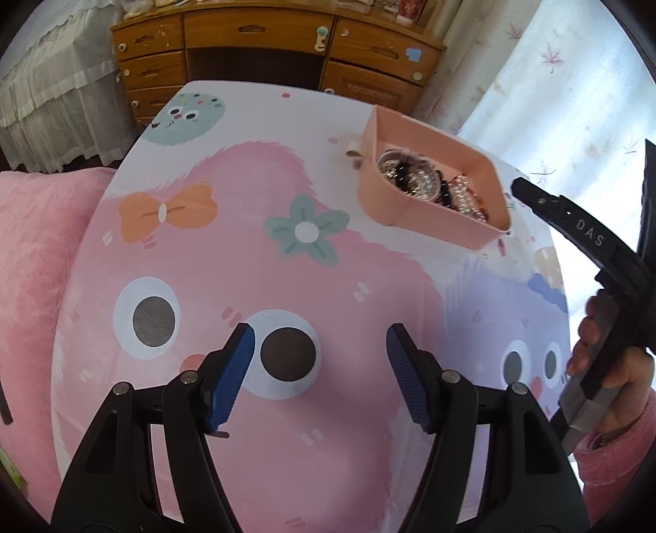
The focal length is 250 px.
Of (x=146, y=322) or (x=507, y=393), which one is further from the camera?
(x=146, y=322)

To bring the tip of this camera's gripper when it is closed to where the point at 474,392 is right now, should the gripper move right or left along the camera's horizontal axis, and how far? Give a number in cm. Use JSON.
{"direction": "right", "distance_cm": 5.0}

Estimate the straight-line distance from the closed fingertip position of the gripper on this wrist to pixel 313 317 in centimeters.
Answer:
6.5

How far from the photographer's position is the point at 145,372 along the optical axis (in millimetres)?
148

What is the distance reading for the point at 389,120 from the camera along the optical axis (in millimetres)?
262

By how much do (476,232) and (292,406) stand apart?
0.235 m

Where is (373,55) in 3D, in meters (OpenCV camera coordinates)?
(0.162, -0.629, 0.589)

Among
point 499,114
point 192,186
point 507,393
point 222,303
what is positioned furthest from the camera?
point 499,114

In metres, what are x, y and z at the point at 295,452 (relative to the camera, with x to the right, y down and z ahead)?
(-0.020, 0.147, 0.148)

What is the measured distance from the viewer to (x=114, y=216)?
0.625ft

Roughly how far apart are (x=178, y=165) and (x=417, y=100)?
32.69 inches

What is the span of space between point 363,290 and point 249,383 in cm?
11.9

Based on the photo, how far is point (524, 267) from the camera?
266 millimetres

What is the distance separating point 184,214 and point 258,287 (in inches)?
3.95

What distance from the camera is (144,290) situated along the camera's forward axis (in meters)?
0.173

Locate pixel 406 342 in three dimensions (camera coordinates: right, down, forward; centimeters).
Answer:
(3.6, 3.6, 9.9)

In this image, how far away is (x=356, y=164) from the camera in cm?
26.9

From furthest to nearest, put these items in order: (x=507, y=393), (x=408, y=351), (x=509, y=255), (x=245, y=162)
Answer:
(x=509, y=255), (x=245, y=162), (x=408, y=351), (x=507, y=393)

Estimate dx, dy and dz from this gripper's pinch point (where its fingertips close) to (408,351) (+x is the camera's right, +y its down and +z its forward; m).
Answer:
(0.035, 0.003, -0.039)

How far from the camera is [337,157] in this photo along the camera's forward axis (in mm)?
268

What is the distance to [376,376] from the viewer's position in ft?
0.601

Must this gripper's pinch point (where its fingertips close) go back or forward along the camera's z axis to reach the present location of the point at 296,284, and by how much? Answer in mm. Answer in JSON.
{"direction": "forward", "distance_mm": 71}

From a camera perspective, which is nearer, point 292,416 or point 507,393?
point 507,393

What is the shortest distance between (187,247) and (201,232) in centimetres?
1.8

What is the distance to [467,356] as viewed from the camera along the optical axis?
202 millimetres

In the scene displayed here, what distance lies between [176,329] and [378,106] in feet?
0.991

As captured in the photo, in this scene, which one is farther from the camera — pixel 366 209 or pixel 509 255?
pixel 509 255
